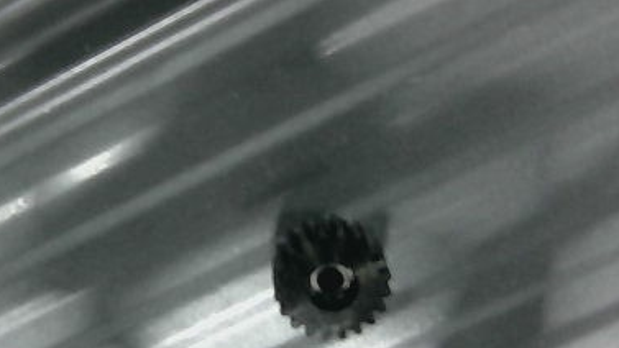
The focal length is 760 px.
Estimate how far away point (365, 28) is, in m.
0.140
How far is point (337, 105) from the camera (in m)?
0.143
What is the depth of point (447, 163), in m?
0.143
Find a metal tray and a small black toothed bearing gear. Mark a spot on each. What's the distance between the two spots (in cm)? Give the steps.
Metal tray: at (449, 18), depth ≈ 13.9 cm
Small black toothed bearing gear: at (329, 268), depth ≈ 13.9 cm
Offset in the image plane ≈ 5.0 cm
Depth offset = 13.9 - 13.9 = 0.0 cm
Total distance = sqrt(offset in the image plane^2 + depth offset^2) = sqrt(5.0^2 + 0.0^2) = 5.0 cm
